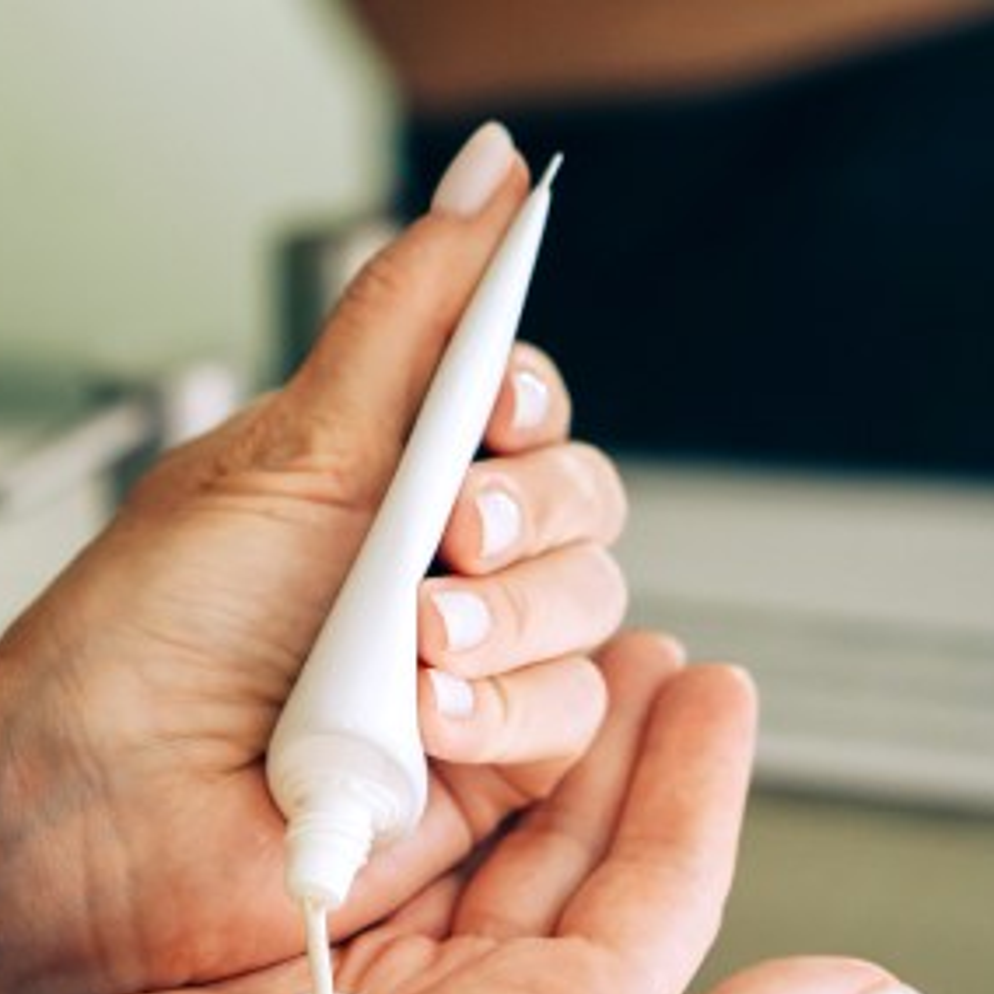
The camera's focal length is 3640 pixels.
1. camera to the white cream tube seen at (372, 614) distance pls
0.624 metres
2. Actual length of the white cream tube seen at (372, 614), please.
0.135 metres
